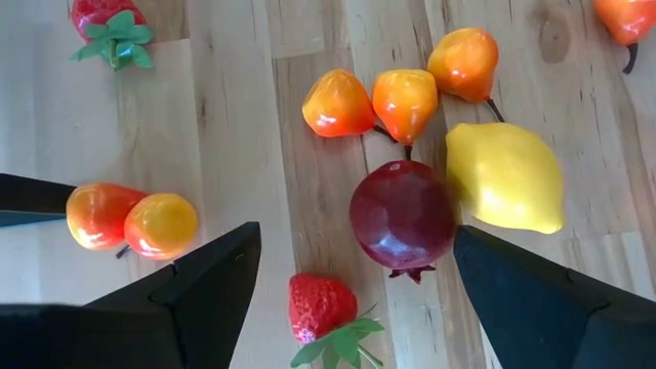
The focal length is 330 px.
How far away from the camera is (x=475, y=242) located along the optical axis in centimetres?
9.3

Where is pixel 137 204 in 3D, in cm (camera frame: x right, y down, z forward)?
(-9.0, 0.8, 15.4)

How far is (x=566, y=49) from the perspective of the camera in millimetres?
179

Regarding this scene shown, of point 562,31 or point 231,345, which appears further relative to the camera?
point 562,31

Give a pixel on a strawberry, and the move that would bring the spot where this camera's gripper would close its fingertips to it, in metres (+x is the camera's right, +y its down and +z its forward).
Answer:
(320, 306), offset (-0.014, 0.033, 0.036)

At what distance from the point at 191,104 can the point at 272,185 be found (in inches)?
2.50

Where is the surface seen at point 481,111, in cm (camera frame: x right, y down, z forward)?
(8.0, -4.0, 17.6)

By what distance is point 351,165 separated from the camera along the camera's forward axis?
0.174 m

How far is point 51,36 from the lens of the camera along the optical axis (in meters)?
0.186

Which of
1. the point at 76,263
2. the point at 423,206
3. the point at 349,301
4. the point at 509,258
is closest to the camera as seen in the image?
the point at 509,258

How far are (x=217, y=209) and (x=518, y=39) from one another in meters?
0.186

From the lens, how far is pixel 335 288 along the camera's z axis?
0.499 ft

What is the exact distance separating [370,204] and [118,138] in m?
0.142

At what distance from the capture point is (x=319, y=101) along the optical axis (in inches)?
6.01

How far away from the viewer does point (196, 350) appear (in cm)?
6.6

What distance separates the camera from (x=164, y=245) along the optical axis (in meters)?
0.149

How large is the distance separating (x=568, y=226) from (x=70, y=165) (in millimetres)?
265

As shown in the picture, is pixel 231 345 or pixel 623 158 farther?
pixel 623 158

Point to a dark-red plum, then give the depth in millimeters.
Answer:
(402, 214), 130 millimeters
